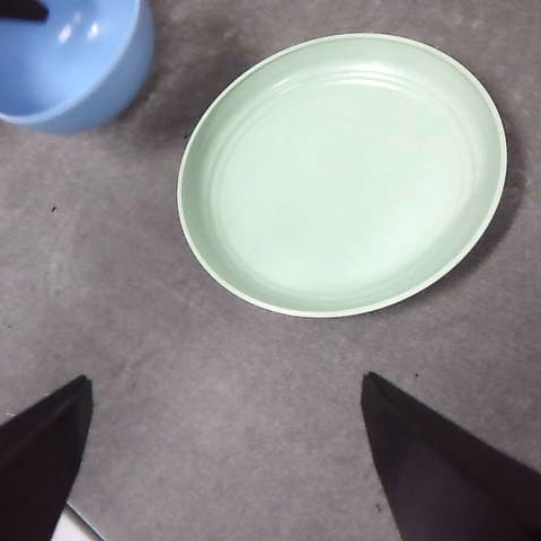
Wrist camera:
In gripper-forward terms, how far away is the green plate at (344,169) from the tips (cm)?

23.4 cm.

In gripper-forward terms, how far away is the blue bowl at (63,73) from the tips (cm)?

33.6 cm.

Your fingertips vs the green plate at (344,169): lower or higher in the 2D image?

Lower.

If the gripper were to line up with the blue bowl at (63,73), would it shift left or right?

Left.

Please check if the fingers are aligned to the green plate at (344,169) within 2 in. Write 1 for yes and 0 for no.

0

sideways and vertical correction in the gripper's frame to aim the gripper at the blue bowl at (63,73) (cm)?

Left 13.1 cm and up 7.0 cm.

